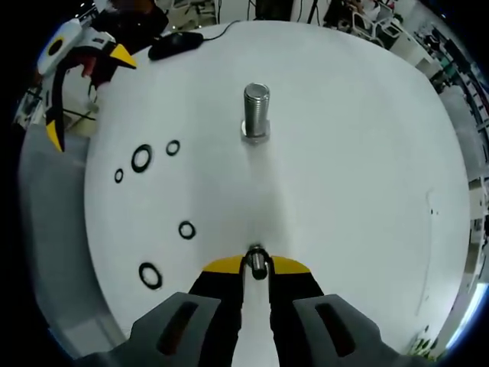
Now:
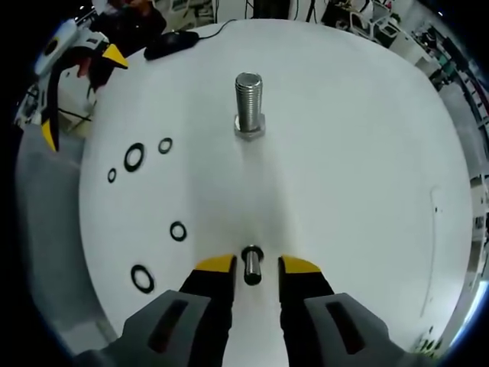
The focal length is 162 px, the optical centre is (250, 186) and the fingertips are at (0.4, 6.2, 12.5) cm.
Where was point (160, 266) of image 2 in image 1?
[168, 263]
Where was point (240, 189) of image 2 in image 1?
[245, 191]
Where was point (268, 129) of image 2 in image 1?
[272, 133]
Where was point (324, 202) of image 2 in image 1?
[322, 204]
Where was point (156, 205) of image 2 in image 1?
[164, 205]
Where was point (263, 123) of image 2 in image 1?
[268, 128]
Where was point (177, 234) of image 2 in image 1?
[186, 232]
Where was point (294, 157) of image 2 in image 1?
[296, 161]
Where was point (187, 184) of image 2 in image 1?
[194, 186]
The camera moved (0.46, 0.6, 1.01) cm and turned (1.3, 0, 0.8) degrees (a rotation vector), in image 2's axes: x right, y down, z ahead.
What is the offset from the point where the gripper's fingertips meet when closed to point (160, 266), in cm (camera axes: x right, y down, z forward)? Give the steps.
In image 1: (168, 263)
Lens distortion: too large to triangulate
Depth ≈ 13.2 cm
Right of the camera ≈ -9.2 cm
Down from the camera ≈ 8.1 cm
Offset = (right, down, depth) − fingertips = (-9.2, 8.1, 13.2) − (0.4, 6.2, 12.5) = (-9.6, 1.9, 0.7) cm
Is that point where the fingertips would close? no
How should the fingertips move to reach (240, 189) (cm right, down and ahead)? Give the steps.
In image 1: (245, 191)
Lens distortion: small
Without the rotation = (245, 191) rotated by (-1.3, 0, -0.8) degrees = (245, 195)
Shift in y = 195 − 189 = 6 px, too small to triangulate
Depth ≈ 14.6 cm
Right of the camera = (x − centre x) × depth / focal length = (240 − 250) × 14.6 / 162 = -0.9 cm
Down from the camera = (y − centre y) × depth / focal length = (189 − 186) × 14.6 / 162 = 0.3 cm
Offset = (right, down, depth) − fingertips = (-0.9, 0.3, 14.6) − (0.4, 6.2, 12.5) = (-1.3, -5.9, 2.1) cm
Is that point where the fingertips would close? no
